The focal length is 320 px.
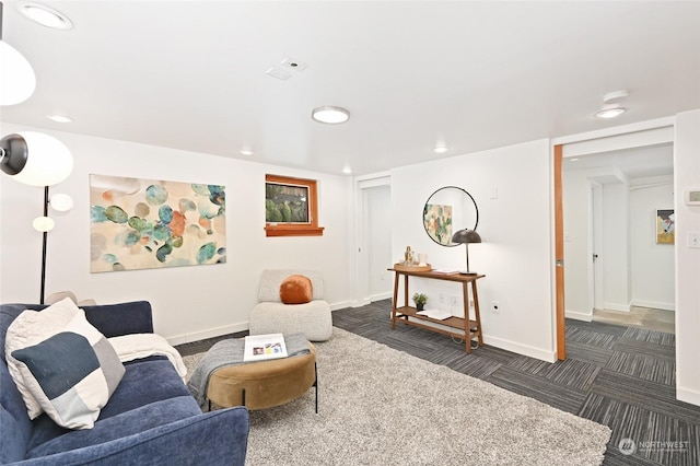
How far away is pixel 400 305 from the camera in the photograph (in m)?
4.68

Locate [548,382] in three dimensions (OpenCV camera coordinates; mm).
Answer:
(1695, 1275, 2693)

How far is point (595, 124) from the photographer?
2.70 meters

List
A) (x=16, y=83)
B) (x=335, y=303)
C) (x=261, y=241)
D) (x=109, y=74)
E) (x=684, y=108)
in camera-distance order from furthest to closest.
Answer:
1. (x=335, y=303)
2. (x=261, y=241)
3. (x=684, y=108)
4. (x=109, y=74)
5. (x=16, y=83)

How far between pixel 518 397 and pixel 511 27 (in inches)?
97.3

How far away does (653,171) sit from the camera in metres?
4.61

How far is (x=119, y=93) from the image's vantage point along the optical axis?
6.78 feet

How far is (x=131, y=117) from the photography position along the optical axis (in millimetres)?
2529

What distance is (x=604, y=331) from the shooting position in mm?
3996

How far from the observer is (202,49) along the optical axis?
61.5 inches

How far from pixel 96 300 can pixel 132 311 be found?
37.0 inches

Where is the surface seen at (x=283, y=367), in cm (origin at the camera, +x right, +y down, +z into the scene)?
(-43, 88, 207)

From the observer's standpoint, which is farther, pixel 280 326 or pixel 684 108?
pixel 280 326

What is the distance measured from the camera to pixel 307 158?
13.0 ft

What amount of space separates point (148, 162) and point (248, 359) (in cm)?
252

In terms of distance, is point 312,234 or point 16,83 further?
point 312,234

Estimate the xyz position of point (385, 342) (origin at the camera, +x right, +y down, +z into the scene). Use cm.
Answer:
(41, 128, 367)

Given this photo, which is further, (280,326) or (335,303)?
(335,303)

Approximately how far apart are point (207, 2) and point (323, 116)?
1207 millimetres

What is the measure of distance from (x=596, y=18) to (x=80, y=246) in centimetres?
416

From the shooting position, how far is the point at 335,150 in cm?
357

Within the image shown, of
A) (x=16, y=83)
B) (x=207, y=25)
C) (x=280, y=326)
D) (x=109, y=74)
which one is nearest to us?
(x=16, y=83)

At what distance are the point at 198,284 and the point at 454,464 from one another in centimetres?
319
